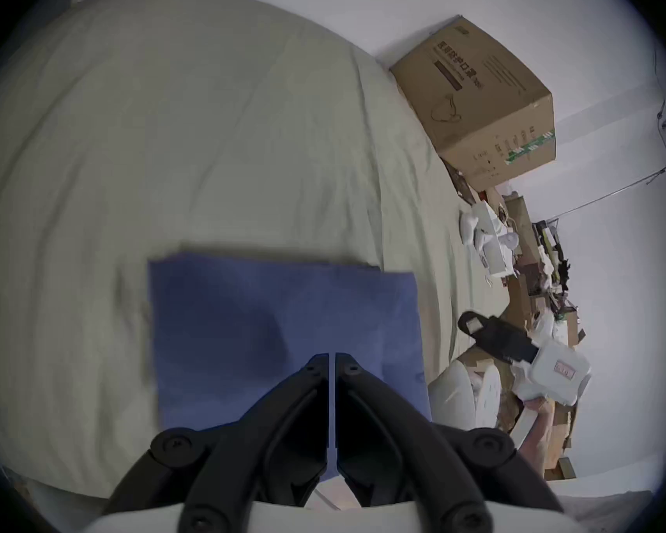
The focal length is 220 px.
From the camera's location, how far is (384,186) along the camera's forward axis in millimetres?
336

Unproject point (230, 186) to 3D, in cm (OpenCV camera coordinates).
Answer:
(-9.4, -7.4, 18.2)

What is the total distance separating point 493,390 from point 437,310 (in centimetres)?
54.2

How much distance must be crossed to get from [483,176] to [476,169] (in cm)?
8.7

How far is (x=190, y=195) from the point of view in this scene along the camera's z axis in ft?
0.517

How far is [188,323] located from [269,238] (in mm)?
101

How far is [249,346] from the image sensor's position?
154 mm

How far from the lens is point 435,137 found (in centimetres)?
65.9

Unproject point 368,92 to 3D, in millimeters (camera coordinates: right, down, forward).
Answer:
(93, -454, 458)

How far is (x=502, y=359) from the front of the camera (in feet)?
0.722

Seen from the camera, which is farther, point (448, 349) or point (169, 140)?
point (448, 349)

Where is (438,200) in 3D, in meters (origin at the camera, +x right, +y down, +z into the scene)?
(0.259, -0.160, 0.489)

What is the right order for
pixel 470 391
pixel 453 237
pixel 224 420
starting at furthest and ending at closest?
pixel 453 237 → pixel 470 391 → pixel 224 420

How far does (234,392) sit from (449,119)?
916mm

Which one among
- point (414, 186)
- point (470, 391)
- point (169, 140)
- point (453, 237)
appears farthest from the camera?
point (453, 237)

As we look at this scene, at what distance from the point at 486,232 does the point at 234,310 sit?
2.618 feet

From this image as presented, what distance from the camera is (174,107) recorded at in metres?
0.157

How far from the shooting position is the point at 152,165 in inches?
5.46

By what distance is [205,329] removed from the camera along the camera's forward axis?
139 millimetres

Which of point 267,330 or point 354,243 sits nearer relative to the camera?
point 267,330

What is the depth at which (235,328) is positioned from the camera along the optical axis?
151 millimetres

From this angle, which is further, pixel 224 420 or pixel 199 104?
pixel 199 104

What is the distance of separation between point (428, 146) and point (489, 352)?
2.071ft
